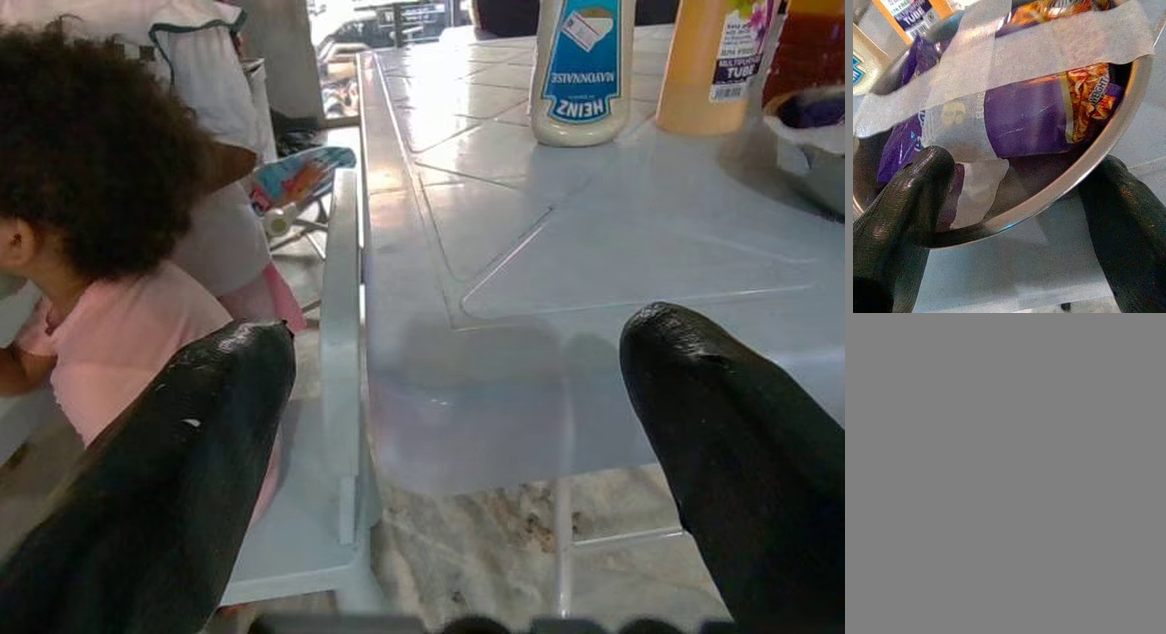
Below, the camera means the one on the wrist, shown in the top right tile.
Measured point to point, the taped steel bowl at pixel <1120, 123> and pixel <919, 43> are 0.13 m apart.
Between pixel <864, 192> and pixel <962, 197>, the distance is 0.06 m.
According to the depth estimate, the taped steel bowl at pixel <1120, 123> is 0.08 m from the camera.
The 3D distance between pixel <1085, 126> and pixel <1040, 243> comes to 0.05 m.
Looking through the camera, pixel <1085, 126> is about 0.09 m away.
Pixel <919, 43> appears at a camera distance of 0.16 m.
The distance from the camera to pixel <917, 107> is 0.12 m.
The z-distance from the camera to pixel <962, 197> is 0.11 m.
